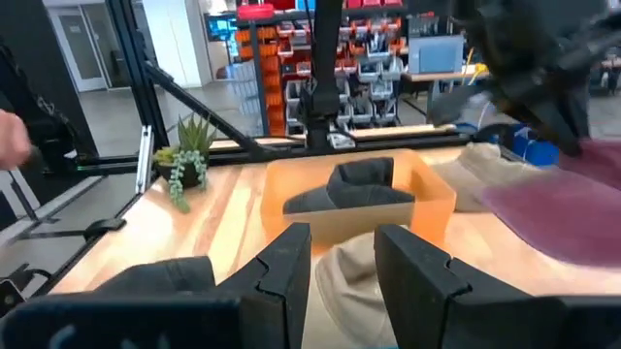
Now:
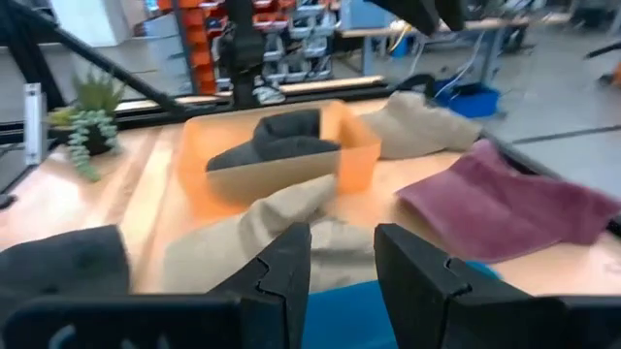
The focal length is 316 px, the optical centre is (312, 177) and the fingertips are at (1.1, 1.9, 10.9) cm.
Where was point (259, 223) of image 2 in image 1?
[336, 268]
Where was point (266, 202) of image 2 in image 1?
[341, 248]
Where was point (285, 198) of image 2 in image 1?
[359, 245]
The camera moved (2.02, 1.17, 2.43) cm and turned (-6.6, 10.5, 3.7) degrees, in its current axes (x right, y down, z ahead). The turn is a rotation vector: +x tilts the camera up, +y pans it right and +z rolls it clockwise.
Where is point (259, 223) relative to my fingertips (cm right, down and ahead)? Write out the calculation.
In image 1: (336, 268)
Lens distortion: small
With the camera's turn undone = (336, 268) rotated by (6.6, -10.5, -3.7) degrees = (283, 230)
Parallax in x = 283 - 259 = 24 px
Pixels from centre = 283 - 312 = -29 px
Depth = (focal length · move right - pixels from centre · move ahead) / parallax = (316 · 2.02 - (-29) · 2.43) / 24 = (638.32 - (-70.47)) / 24 = 708.79 / 24 = 29.5 cm
Right of the camera = (x - centre x) · depth / focal length = (259 - 312) · 29.5 / 316 = -4.9 cm
Down from the camera = (y - centre y) · depth / focal length = (223 - 177) · 29.5 / 316 = 4.3 cm
From the fingertips = (right, down, depth) - fingertips = (-4.9, 4.3, 29.5) - (1.1, 1.9, 10.9) = (-6.0, 2.4, 18.6) cm
Between the fingers? no
